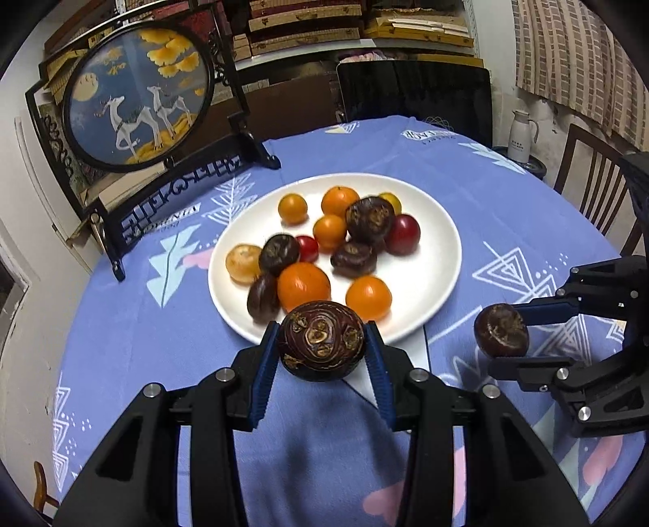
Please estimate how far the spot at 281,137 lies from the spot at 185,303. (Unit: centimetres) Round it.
107 cm
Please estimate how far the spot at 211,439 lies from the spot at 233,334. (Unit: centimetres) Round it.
18 cm
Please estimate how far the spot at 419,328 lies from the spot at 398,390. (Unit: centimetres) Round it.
13 cm
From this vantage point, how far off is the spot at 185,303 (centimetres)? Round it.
26 cm
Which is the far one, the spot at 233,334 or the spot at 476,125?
The spot at 476,125
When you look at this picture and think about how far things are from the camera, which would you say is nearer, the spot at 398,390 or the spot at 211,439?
The spot at 211,439
